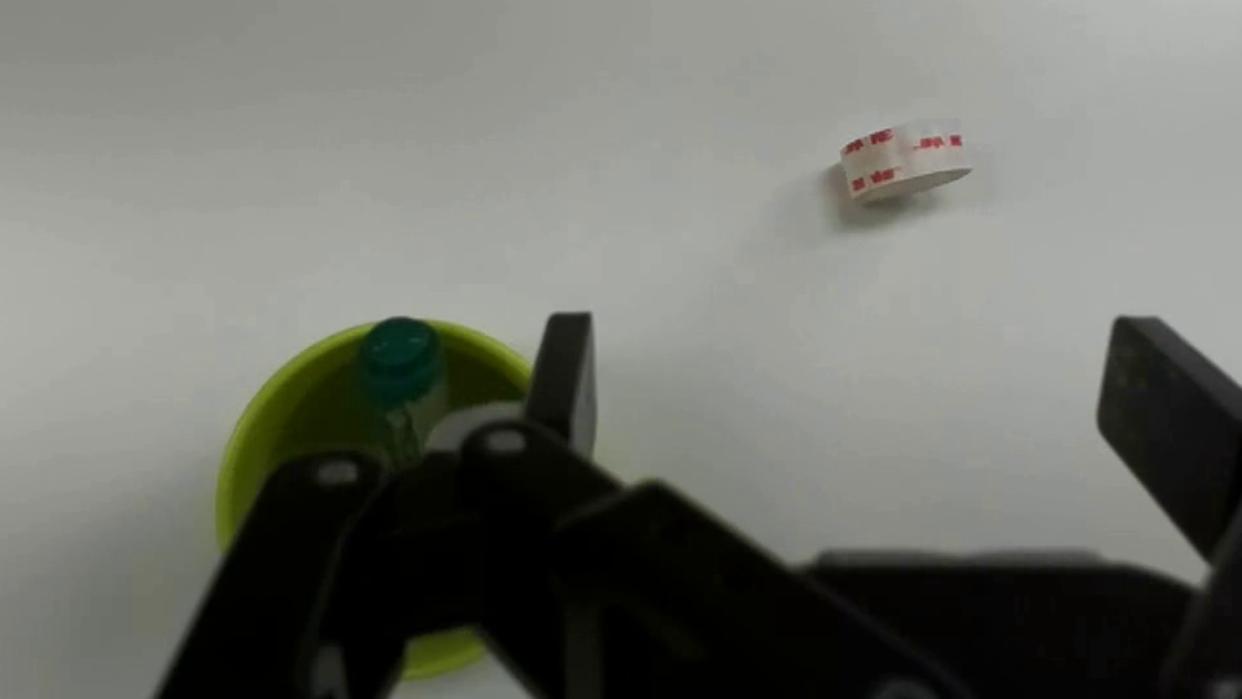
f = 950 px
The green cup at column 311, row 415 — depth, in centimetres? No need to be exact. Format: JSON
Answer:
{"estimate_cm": 28}
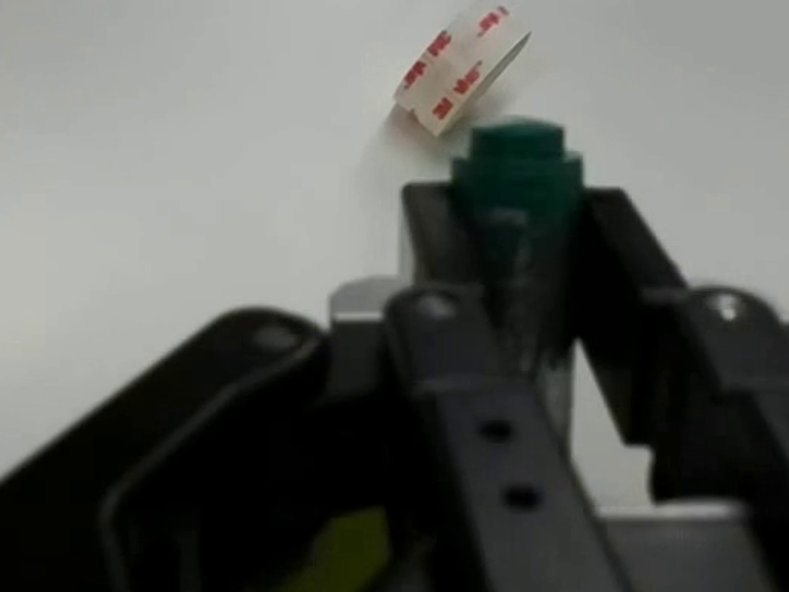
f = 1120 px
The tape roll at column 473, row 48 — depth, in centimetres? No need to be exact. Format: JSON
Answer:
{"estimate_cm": 32}
